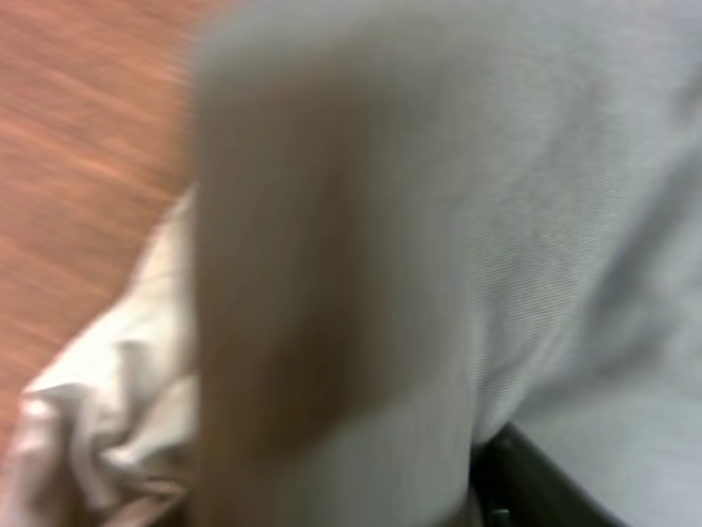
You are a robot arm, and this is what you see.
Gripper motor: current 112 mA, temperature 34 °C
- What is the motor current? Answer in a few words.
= 112 mA
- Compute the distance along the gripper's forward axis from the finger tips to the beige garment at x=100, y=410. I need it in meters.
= 0.044
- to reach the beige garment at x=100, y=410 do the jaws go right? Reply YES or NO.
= NO
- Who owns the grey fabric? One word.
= Unknown
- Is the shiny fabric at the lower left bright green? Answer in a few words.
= No, it's beige.
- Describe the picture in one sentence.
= A blurry close-up shows crumpled grey fabric beside shiny beige fabric on a reddish-brown, wood-like surface, with something dark at the bottom.
